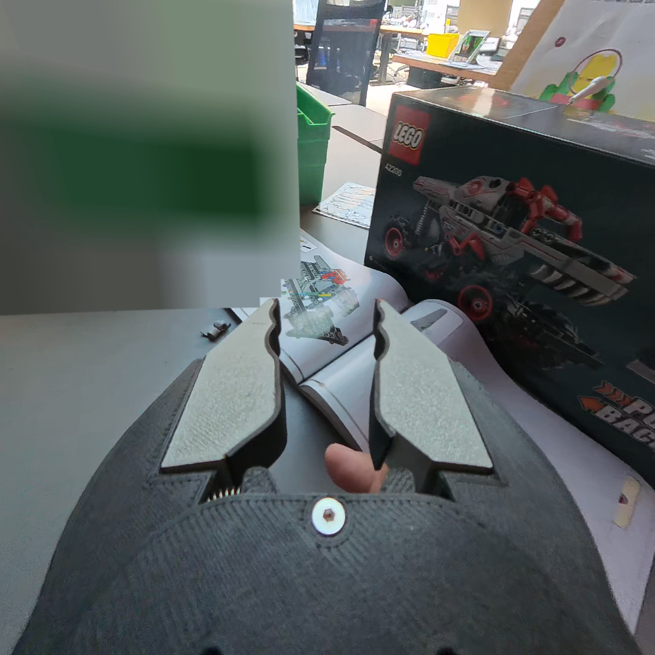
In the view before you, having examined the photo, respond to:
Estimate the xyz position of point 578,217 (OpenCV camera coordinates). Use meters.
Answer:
(0.125, -0.055, 0.137)

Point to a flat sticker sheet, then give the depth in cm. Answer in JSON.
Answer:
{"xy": [351, 205], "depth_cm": 37.5}

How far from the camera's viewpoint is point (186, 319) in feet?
0.768

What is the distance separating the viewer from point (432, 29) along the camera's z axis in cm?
377.4

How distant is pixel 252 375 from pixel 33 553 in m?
0.159

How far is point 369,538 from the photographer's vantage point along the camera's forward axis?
0.047 meters

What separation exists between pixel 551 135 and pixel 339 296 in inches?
6.10

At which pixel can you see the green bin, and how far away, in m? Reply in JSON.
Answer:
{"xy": [311, 142], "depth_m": 0.307}

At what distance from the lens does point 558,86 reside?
0.230 metres

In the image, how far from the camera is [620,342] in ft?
0.469

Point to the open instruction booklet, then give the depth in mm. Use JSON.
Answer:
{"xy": [340, 382], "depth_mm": 180}

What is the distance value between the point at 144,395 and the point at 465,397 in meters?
0.199

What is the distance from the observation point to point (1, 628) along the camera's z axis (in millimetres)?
117

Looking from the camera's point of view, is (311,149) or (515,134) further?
(311,149)

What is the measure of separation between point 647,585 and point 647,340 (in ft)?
0.391

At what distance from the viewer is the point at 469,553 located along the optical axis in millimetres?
45

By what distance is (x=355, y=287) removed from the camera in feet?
0.782

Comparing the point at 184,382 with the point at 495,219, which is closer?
the point at 184,382

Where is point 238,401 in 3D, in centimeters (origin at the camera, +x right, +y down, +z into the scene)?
(-2.5, 2.1, 7.7)

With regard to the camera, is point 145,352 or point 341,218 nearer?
point 145,352

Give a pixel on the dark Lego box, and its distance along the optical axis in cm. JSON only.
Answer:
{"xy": [514, 230], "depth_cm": 16.3}
